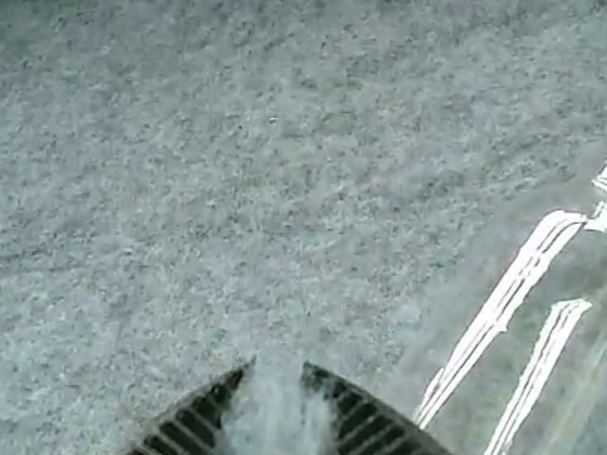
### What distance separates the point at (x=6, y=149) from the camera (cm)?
27.1 centimetres

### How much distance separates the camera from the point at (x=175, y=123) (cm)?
25.5 centimetres

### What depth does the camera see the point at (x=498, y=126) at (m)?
0.219 metres

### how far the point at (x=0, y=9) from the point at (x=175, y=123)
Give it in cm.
12.9 centimetres

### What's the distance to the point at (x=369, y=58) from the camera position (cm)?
24.7 centimetres

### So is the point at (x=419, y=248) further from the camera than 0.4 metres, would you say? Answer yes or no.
No

